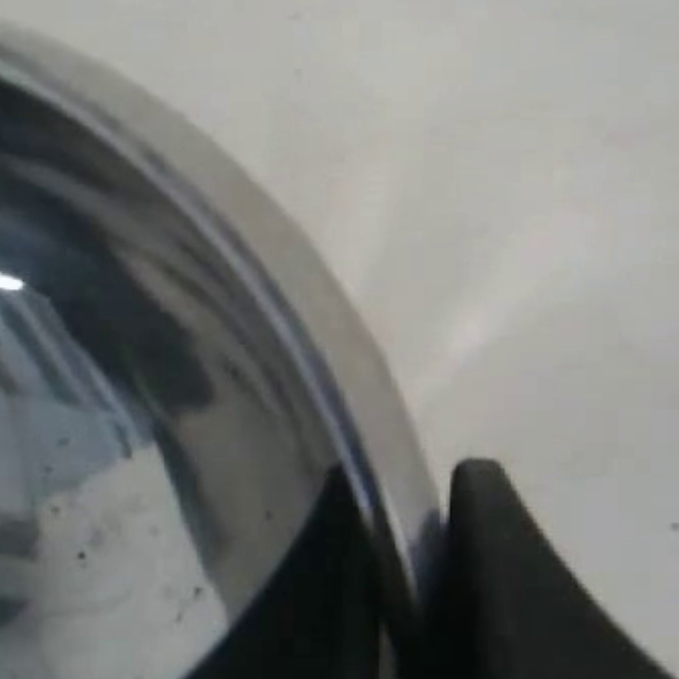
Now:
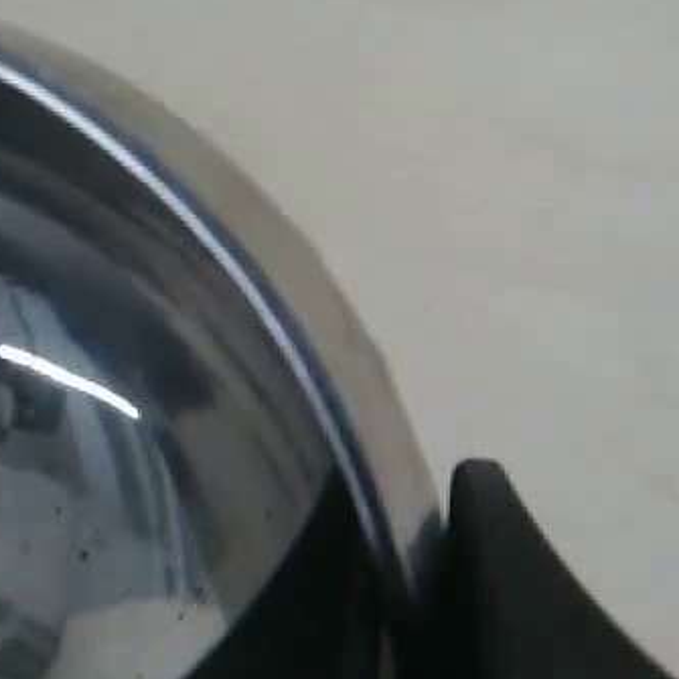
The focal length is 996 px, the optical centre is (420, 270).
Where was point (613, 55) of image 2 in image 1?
out of view
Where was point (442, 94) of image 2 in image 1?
out of view
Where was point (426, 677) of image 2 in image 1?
on the gripper
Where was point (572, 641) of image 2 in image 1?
on the gripper
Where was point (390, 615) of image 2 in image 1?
on the gripper
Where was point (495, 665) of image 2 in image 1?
on the gripper
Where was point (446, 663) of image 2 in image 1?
on the gripper
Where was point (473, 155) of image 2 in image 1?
out of view
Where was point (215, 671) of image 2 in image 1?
on the gripper
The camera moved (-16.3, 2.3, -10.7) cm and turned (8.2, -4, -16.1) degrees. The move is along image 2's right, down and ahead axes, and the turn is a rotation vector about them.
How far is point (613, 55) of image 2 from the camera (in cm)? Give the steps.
Same point in image 1: out of view, so can't triangulate
Estimated depth: about 28.8 cm
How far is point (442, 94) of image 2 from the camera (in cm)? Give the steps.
Same point in image 1: out of view, so can't triangulate
Estimated depth: about 30.2 cm
